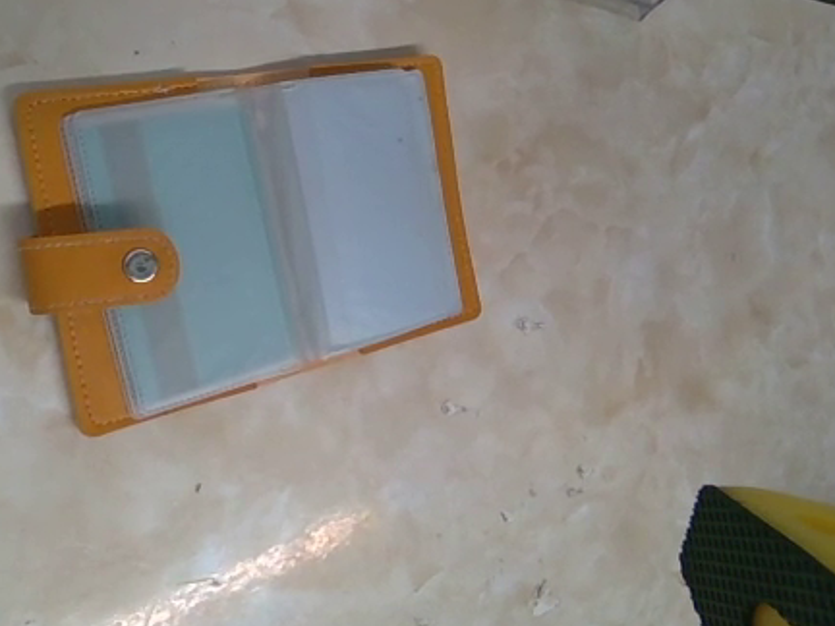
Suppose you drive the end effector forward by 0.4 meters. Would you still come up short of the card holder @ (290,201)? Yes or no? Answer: no
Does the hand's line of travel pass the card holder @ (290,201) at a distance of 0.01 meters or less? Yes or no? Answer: no
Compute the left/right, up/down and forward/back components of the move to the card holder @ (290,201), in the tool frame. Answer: left 0.008 meters, down 0.028 meters, forward 0.166 meters
